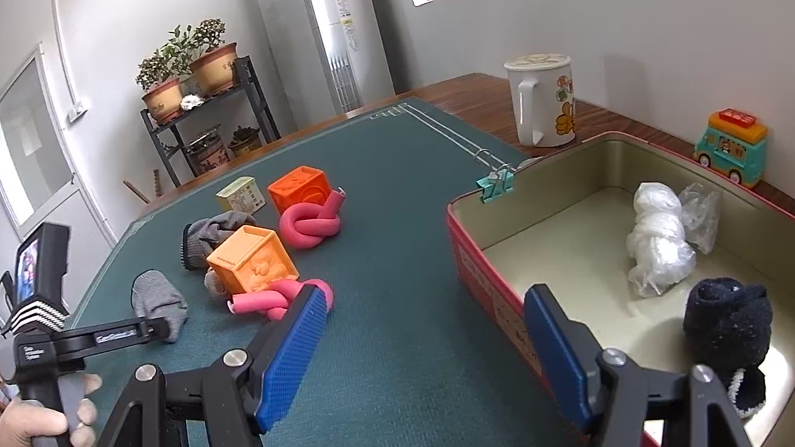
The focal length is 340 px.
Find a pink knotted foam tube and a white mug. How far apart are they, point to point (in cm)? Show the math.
Pink knotted foam tube: pixel (304, 225), depth ≈ 31.6 cm
White mug: pixel (542, 92), depth ≈ 35.4 cm
Difference in the image plane ≈ 29.1 cm
Depth difference = 35.4 - 31.6 = 3.8 cm
Straight-line distance = √(difference in the image plane² + depth difference²) = √(29.1² + 3.8²) = 29.3 cm
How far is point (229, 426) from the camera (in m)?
0.049
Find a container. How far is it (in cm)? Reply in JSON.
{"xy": [206, 151], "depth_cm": 140.9}
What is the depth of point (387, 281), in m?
0.263
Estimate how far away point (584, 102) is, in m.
0.498
